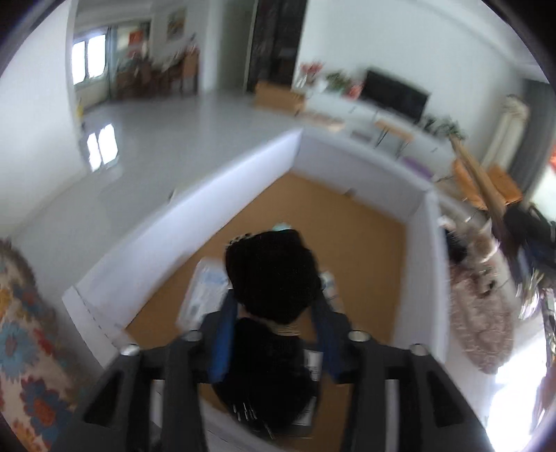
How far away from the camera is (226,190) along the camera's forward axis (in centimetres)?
27.2

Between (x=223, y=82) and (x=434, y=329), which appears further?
(x=223, y=82)

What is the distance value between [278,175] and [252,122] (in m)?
2.093

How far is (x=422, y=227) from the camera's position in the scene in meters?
0.306

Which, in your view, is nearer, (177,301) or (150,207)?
(177,301)

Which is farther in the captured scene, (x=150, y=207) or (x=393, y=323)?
(x=150, y=207)

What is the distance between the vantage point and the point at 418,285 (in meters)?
0.235

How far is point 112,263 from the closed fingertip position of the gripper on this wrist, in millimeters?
143

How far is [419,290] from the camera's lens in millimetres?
227

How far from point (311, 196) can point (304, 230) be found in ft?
0.325

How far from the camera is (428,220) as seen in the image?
11.14 inches

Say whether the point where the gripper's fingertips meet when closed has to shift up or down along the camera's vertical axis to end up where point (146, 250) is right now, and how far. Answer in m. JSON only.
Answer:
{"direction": "up", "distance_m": 0.026}

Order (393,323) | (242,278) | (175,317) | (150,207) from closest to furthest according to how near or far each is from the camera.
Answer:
(242,278) < (175,317) < (393,323) < (150,207)

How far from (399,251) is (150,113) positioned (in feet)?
10.788

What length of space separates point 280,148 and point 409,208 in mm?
288

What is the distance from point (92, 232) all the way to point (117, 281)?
1.171 m

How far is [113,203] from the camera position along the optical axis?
3.548 feet

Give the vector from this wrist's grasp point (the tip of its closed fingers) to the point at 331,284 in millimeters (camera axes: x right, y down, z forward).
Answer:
(81, 24, 153)

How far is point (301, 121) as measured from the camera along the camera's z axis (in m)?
2.356

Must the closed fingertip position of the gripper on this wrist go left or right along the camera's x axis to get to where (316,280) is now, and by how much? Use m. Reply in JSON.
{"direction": "right", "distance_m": 0.022}

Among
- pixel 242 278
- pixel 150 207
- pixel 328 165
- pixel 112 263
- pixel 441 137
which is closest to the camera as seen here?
pixel 242 278

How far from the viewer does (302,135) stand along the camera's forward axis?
0.403m

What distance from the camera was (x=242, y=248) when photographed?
0.110 metres

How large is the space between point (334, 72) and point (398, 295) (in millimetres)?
3109

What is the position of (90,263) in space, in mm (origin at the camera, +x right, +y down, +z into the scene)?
(-933, 111, 795)

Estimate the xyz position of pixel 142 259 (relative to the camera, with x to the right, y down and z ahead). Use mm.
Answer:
(-130, 19, 186)

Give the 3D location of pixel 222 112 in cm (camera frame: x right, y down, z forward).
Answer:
(-63.1, -161.6, 229.9)
